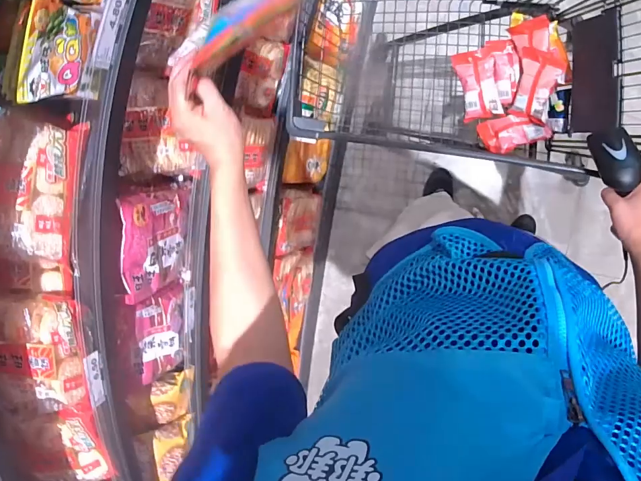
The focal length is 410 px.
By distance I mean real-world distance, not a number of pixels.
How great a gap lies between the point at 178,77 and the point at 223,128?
80 millimetres

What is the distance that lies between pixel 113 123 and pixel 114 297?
236mm

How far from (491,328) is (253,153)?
2.310ft

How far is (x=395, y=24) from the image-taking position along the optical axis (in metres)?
1.519

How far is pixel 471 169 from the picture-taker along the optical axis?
1.341 m

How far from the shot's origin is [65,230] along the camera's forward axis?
0.438 m

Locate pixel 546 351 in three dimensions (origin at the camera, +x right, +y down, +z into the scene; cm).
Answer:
(14.2, 7.6, 23.2)

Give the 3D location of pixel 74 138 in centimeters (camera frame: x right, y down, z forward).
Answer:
(-30.4, -10.9, 42.2)

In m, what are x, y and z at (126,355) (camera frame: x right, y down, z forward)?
(-0.326, 0.191, 0.609)

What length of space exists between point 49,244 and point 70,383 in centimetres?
19.1

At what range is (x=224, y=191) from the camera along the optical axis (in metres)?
0.451

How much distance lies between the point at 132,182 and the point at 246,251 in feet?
1.109

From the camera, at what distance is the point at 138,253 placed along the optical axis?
0.558 metres

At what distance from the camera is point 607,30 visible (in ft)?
1.894

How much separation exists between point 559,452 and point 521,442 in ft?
0.072

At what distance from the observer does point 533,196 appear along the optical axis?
1252 millimetres

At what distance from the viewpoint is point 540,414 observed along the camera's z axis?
191mm

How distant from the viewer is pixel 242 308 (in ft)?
1.389
